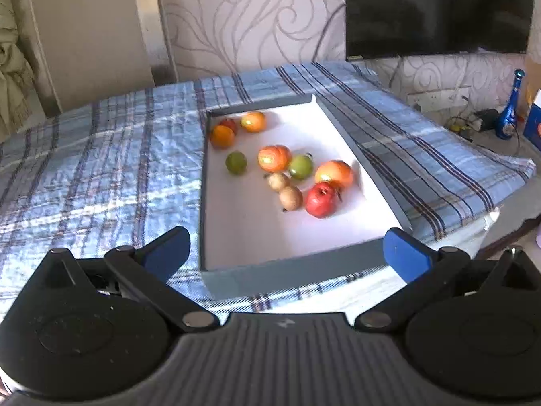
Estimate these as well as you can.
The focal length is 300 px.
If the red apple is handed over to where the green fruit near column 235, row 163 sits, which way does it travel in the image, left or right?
Left.
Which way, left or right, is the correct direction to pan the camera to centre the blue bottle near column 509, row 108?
Right.
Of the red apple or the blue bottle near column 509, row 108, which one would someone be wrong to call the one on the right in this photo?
The red apple.
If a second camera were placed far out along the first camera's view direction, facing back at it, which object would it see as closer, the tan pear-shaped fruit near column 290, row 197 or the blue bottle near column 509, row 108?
The blue bottle.
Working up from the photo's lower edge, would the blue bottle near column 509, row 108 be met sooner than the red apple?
No.
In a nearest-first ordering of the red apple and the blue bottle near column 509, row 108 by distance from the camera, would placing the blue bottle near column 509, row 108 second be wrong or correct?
Correct.
